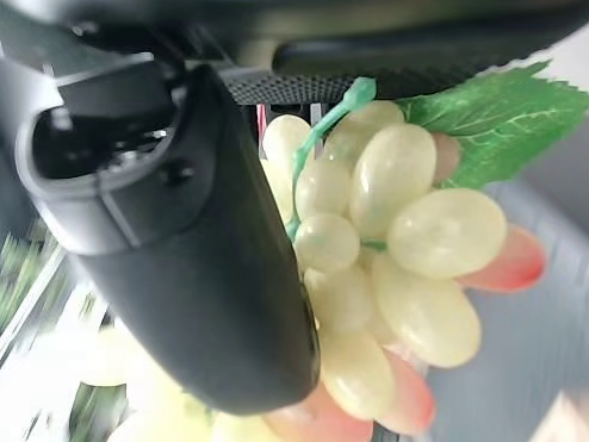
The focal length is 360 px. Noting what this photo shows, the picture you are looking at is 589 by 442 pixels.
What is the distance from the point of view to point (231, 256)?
6.7 centimetres

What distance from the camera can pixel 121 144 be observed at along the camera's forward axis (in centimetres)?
6.0

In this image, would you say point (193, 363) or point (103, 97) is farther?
point (193, 363)

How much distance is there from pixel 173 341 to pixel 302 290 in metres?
0.033

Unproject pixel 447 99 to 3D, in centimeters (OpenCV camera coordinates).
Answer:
(5.4, -4.3, 12.6)

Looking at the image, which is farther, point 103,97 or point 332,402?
point 332,402

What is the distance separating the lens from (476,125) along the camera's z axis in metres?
0.128

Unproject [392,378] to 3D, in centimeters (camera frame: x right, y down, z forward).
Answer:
(2.8, 4.6, 10.5)

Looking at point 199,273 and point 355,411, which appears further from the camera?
point 355,411

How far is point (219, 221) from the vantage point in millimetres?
62

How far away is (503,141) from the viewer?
0.128 meters

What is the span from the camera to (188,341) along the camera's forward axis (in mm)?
74

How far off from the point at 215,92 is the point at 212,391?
0.221 ft

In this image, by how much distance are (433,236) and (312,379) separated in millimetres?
49

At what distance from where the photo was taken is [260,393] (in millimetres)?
89

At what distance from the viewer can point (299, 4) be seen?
47mm
